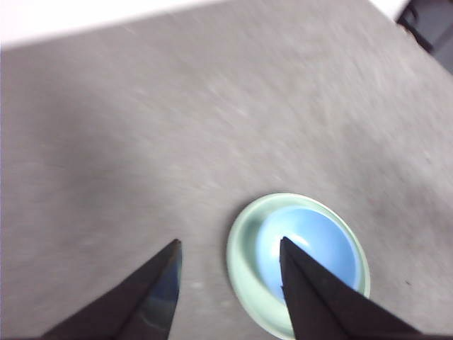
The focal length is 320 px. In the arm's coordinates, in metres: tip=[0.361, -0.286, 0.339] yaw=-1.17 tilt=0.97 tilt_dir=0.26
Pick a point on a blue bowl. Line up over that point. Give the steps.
Blue bowl: pixel (319, 244)
Where the gripper would land: below the picture
Offset right in the picture ~ 0.185 m
Offset up in the picture ~ 0.125 m
Picture right, in the arm's axes = (cos(yaw), sin(yaw)) = (cos(-1.17), sin(-1.17)) = (0.390, -0.921)
Picture up, in the arm's axes = (-sin(yaw), cos(yaw)) = (0.921, 0.390)
Move = offset right * picture right + offset up * picture up = 0.185 * (0.390, -0.921) + 0.125 * (0.921, 0.390) = (0.187, -0.122) m
Target = tip + move = (0.361, -0.286) + (0.187, -0.122) = (0.548, -0.408) m
Length of the move = sqrt(0.187**2 + (-0.122)**2) = 0.223 m
Lined up already (within 0.02 m)? 0.223 >= 0.02, so no
